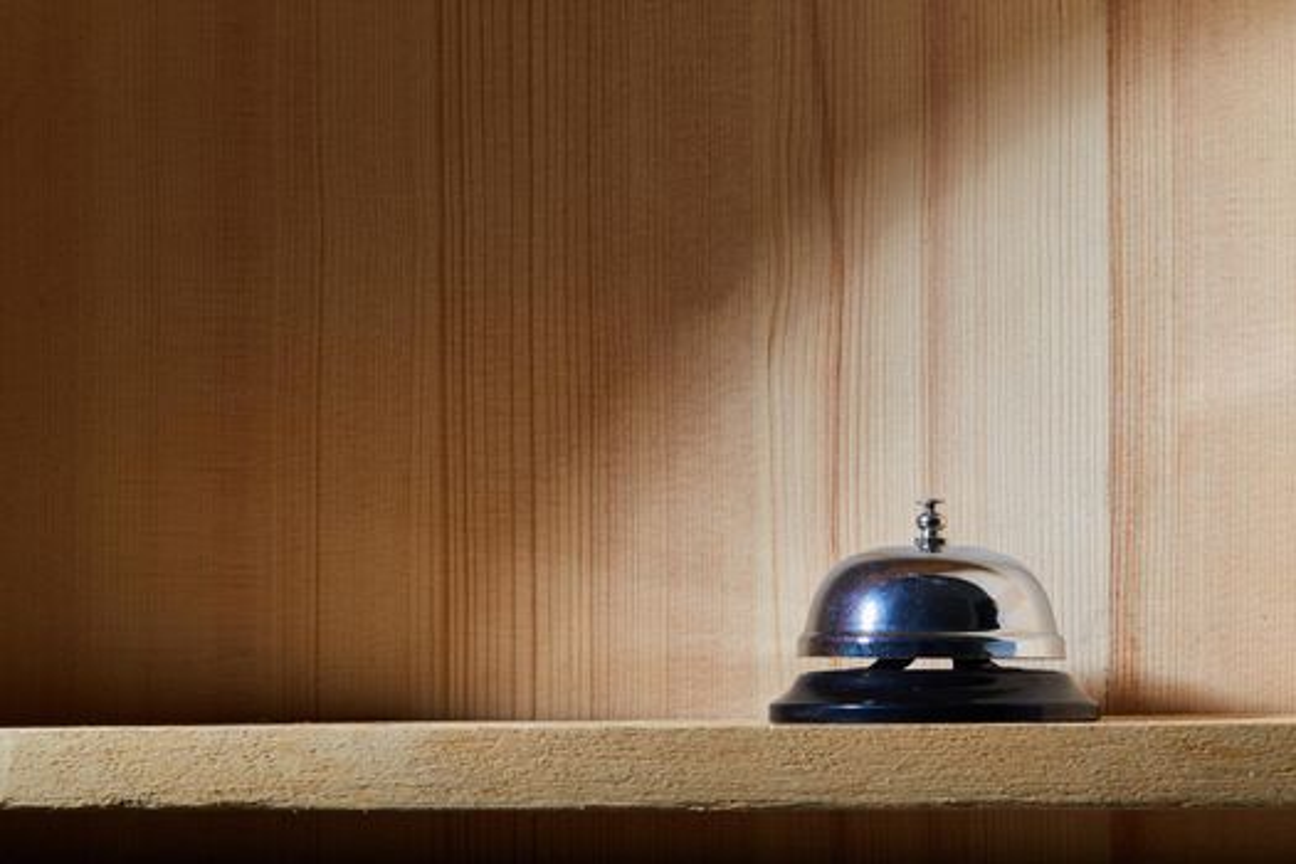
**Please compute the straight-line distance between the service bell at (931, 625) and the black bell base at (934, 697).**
approximately 2.3 centimetres

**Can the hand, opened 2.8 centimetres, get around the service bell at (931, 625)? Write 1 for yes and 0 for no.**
0

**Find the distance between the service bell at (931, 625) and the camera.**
approximately 84.8 centimetres

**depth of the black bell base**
approximately 83.3 centimetres

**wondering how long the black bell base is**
approximately 8.3 centimetres

